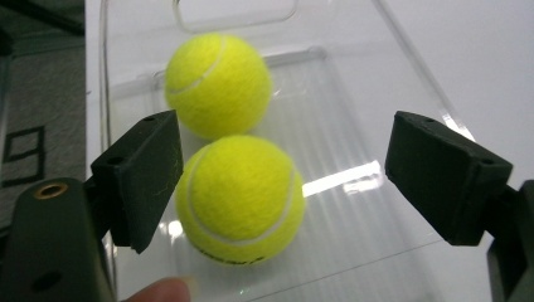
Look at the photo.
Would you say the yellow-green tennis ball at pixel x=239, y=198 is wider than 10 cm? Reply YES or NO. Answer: NO
